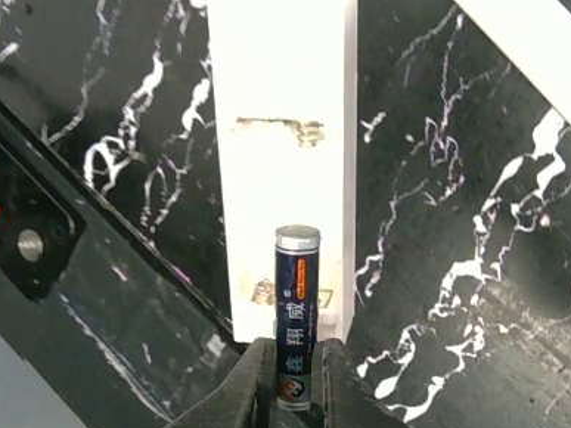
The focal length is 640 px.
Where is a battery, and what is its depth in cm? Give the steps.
Location: (295, 236)
Endpoints: (294, 409), (298, 226)
Apparent size = √((298 − 294)² + (409 − 226)²) = 183 px
True size ≈ 4.2 cm
Depth = focal length × true size ÷ apparent size = 640 × 4.2 ÷ 183 = 14.7 cm
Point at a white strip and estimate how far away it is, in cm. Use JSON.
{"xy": [570, 64], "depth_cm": 26.3}
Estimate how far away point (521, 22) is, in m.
0.269
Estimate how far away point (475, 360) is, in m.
0.297
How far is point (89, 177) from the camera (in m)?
0.385
